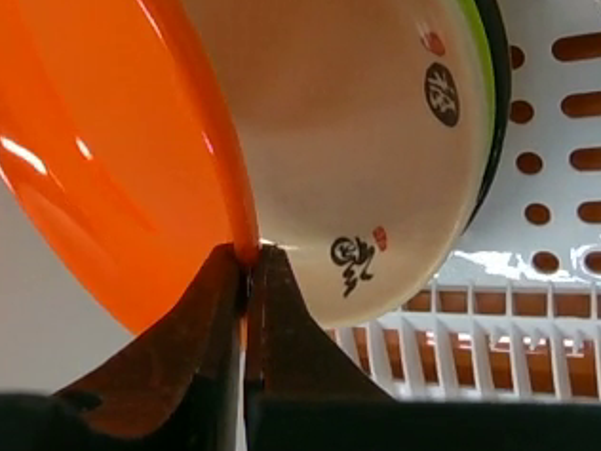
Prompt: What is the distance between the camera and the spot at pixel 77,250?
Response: Maybe 217 millimeters.

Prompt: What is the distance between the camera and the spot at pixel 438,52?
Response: Maybe 203 millimeters.

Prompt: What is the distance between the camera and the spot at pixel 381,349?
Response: Maybe 310 millimeters.

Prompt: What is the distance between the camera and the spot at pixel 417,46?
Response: Maybe 205 millimeters.

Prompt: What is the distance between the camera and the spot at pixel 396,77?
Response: Maybe 214 millimeters.

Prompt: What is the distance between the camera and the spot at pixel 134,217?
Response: Maybe 199 millimeters.

